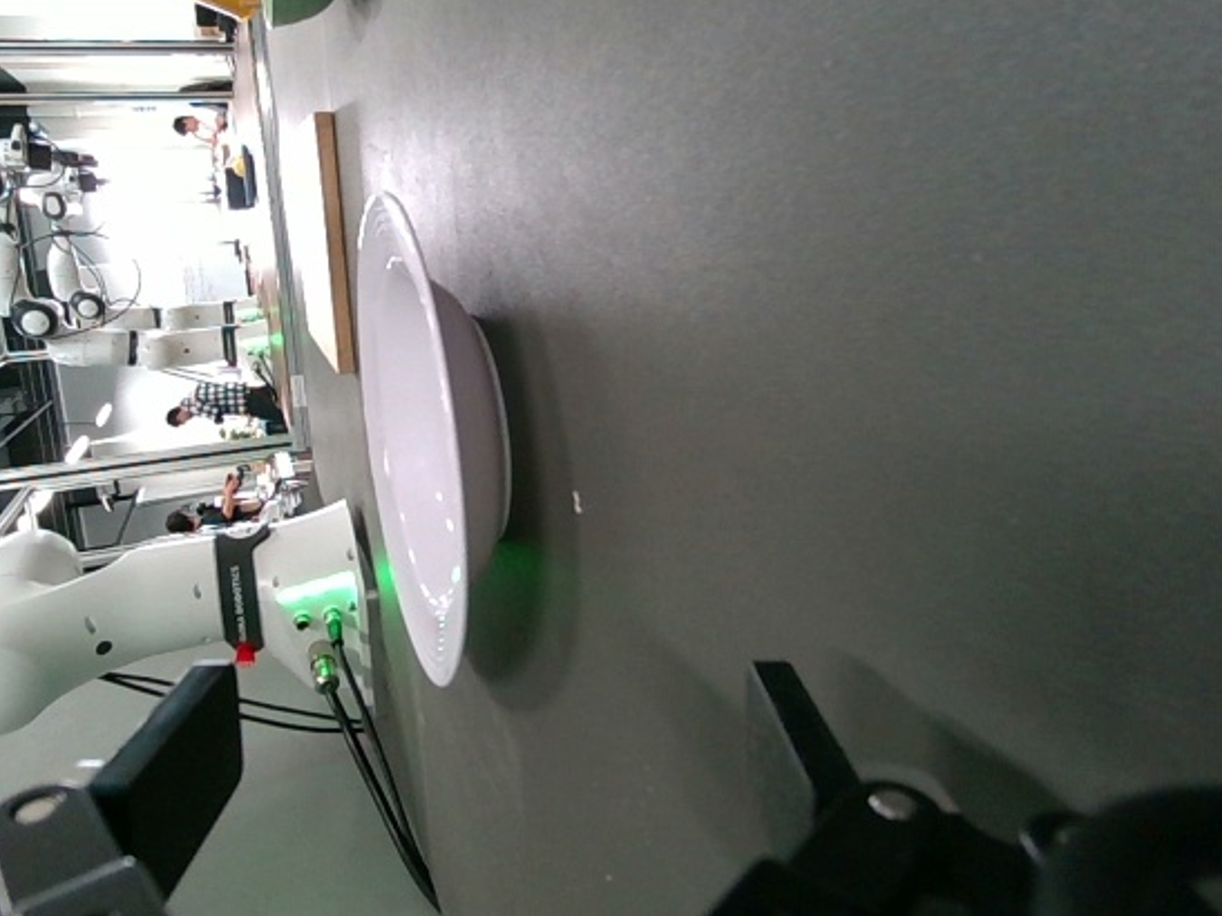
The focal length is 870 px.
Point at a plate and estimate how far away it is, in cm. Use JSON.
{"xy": [418, 481], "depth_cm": 44.5}
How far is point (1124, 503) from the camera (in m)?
0.108
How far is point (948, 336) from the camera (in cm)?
13.2
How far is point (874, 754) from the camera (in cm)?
15.9
